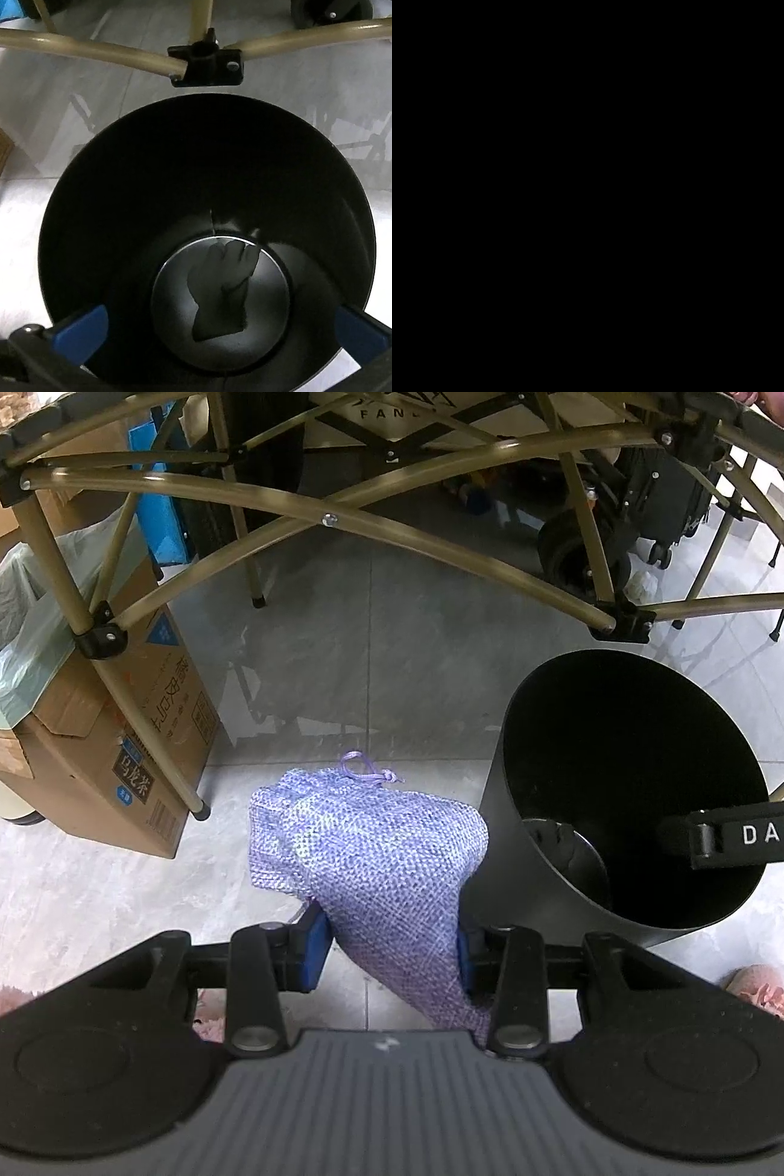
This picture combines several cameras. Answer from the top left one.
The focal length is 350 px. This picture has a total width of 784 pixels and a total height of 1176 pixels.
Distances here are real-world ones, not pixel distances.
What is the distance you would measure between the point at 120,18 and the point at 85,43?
65.7cm

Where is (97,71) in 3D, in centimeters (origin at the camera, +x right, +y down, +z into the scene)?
(-20.7, -26.1, 67.8)

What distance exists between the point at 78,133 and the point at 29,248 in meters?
0.224

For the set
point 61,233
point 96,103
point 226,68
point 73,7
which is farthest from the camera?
point 73,7

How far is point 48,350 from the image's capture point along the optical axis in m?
0.075

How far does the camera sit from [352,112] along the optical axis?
1.861 feet

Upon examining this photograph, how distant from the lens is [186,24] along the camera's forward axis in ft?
2.358

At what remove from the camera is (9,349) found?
0.262 ft

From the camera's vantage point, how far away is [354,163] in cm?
52.3

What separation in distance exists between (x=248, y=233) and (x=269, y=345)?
152 millimetres

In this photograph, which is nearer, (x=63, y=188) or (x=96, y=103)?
(x=63, y=188)

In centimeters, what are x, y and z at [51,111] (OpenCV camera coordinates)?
(-29.0, -17.4, 64.5)

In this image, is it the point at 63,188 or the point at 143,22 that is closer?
the point at 63,188

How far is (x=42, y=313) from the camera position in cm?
46.9

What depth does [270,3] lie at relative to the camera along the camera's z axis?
2.401ft

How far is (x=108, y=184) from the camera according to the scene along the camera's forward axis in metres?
0.280

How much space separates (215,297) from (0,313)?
348 millimetres

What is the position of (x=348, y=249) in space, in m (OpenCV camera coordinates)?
(0.109, 0.037, 0.233)

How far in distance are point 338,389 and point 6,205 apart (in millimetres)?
626

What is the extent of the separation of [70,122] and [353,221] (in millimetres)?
554

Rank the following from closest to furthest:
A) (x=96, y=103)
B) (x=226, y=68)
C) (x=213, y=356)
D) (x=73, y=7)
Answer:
(x=226, y=68) → (x=213, y=356) → (x=96, y=103) → (x=73, y=7)

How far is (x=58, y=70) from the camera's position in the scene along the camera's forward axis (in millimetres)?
699

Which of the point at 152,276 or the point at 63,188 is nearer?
the point at 63,188
